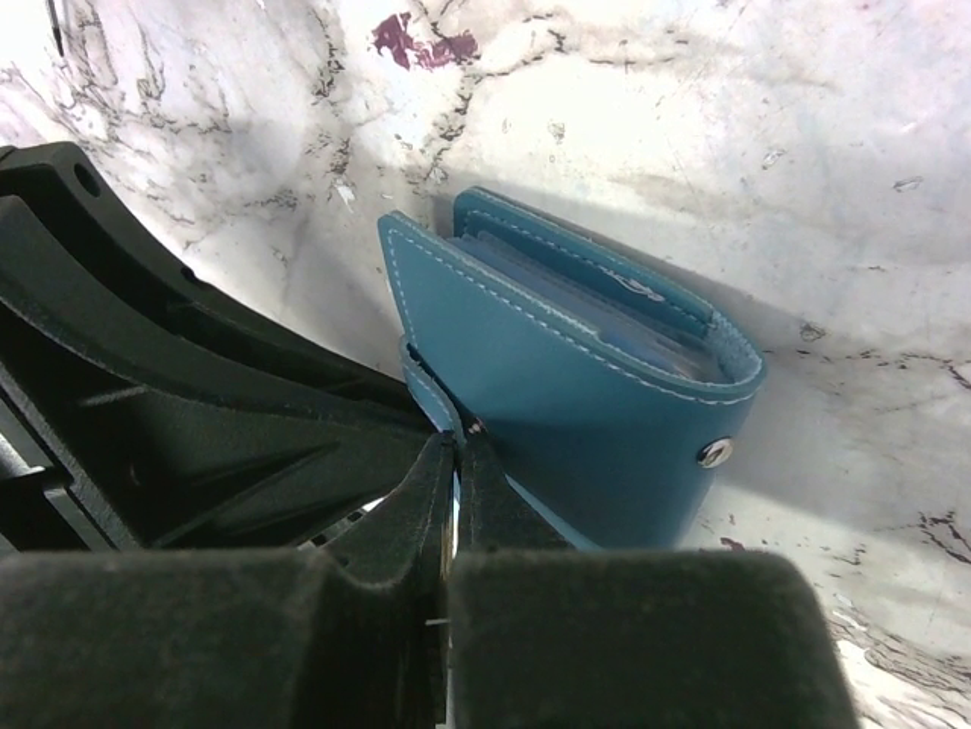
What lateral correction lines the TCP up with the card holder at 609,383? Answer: Right by 2.6 cm
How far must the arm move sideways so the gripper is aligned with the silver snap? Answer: Right by 4.5 cm
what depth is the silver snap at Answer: About 10.4 cm
